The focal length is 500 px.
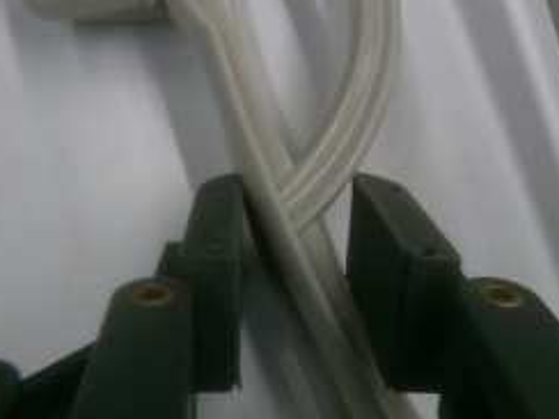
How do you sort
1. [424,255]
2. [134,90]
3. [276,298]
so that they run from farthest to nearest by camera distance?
[134,90] > [276,298] > [424,255]

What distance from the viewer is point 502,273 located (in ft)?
0.42

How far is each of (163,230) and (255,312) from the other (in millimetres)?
31

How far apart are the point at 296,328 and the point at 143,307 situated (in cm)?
3.5

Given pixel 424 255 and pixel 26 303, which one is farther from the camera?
pixel 26 303

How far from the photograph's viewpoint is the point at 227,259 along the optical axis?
2.65 inches

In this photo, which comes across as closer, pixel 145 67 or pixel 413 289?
pixel 413 289

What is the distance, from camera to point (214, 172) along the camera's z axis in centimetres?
11.6

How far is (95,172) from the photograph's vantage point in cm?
11.0

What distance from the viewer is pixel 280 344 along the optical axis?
0.313ft

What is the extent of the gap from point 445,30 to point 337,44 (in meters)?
0.04

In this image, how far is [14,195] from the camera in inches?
4.10

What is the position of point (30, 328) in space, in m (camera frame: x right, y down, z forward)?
(-0.050, 0.024, 0.098)

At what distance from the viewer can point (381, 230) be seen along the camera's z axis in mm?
79

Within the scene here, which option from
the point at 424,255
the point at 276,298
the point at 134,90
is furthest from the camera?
the point at 134,90

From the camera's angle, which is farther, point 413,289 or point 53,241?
point 53,241

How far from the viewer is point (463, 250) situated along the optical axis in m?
0.13

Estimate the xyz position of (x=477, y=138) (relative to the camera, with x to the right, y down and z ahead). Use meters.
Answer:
(0.054, -0.019, 0.138)

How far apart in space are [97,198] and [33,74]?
34mm

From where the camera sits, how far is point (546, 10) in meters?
0.16

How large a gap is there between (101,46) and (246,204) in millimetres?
61

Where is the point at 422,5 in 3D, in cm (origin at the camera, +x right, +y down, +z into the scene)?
(4.2, -6.1, 14.7)

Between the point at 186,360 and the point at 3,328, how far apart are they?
0.202ft
